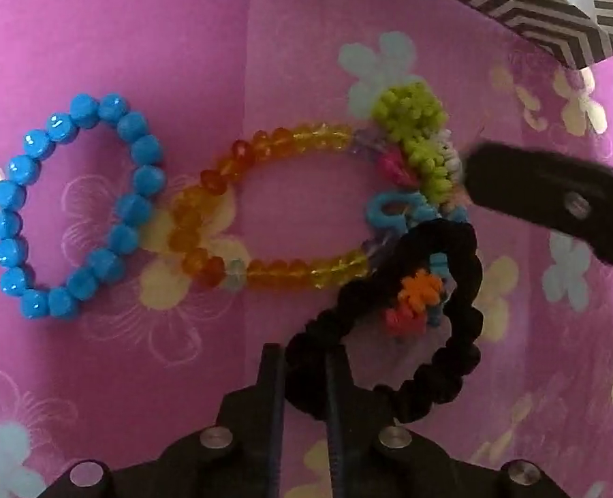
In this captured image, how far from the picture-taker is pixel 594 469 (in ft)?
0.56

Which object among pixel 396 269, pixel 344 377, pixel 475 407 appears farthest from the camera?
pixel 475 407

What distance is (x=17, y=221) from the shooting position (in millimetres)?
107

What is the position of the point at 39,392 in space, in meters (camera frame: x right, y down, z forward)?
(-0.085, 0.045, 0.109)

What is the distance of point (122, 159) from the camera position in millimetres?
119

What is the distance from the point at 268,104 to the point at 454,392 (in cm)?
11.4

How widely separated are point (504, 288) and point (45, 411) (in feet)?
0.57

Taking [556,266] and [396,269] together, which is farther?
[556,266]

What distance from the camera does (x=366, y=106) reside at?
141 millimetres

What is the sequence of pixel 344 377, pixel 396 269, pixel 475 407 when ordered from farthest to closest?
pixel 475 407, pixel 396 269, pixel 344 377

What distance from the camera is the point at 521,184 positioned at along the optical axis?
0.10 meters

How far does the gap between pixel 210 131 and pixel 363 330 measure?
0.08 m

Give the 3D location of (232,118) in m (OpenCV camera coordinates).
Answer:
(-0.023, -0.042, 0.129)

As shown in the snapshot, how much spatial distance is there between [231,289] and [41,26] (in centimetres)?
11.7

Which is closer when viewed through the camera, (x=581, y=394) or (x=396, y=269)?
(x=396, y=269)

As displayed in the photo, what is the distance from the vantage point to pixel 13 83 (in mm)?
109

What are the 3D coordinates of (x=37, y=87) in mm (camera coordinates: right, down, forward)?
(-89, -54, 112)

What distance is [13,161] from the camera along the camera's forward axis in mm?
103

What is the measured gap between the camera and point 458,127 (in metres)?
0.15

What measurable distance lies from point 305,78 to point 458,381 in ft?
0.38

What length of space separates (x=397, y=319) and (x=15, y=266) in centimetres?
11.5

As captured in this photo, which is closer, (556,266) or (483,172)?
(483,172)

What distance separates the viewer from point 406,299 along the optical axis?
0.393 ft
